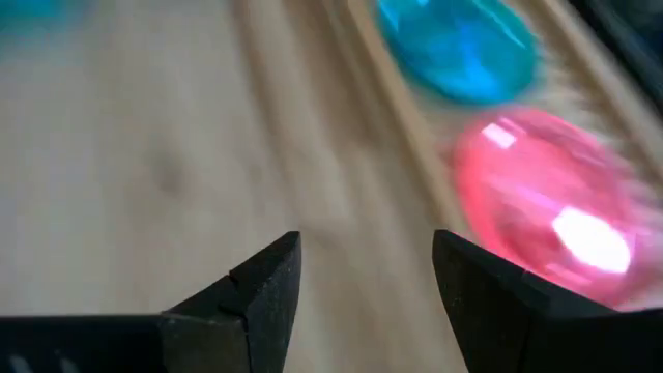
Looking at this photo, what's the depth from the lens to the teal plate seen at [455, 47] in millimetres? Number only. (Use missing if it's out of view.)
313
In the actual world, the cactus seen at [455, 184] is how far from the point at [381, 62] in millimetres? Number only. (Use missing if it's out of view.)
missing
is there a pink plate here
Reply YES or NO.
YES
